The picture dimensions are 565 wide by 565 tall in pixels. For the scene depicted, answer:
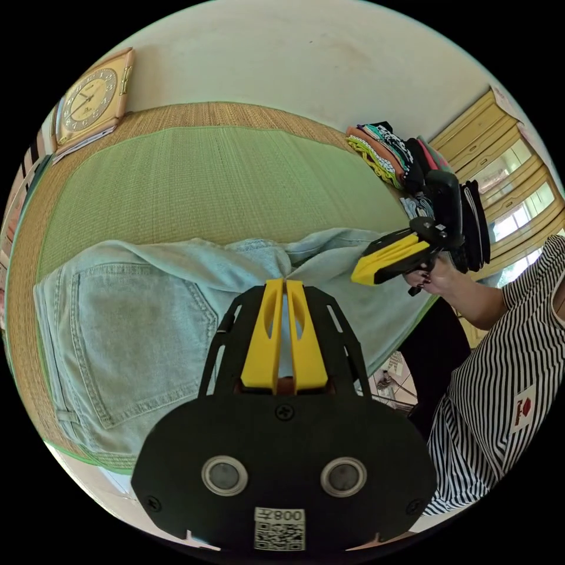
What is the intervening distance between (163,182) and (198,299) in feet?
0.909

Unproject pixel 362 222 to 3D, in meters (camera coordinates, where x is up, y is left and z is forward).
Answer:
(0.194, -0.229, 0.440)

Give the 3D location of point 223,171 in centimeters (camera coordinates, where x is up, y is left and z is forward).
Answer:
(26.6, 14.2, 30.8)

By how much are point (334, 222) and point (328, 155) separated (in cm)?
37.2

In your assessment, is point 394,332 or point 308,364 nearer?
point 308,364

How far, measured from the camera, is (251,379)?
0.206 feet

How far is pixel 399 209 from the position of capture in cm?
62.0

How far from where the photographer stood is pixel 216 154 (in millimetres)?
314

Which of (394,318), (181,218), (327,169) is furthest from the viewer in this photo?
(327,169)

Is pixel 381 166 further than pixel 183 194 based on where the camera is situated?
Yes

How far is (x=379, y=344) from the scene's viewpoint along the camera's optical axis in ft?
0.989

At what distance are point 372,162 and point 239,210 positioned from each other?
802 millimetres

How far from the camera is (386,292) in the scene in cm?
35.2

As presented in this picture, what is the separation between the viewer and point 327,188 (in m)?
0.423

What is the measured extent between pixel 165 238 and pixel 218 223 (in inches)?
3.85

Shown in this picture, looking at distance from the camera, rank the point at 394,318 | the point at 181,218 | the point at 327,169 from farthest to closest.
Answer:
the point at 327,169 → the point at 394,318 → the point at 181,218

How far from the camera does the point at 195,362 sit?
0.600 feet

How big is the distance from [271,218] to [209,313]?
21.9 centimetres

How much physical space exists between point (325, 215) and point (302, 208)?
6.4cm

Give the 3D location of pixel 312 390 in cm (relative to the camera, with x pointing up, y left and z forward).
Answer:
(-4.3, -1.1, 6.1)

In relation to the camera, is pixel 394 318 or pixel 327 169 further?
pixel 327 169

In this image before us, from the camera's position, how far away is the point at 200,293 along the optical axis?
20.7 cm

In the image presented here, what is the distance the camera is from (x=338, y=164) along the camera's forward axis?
506mm
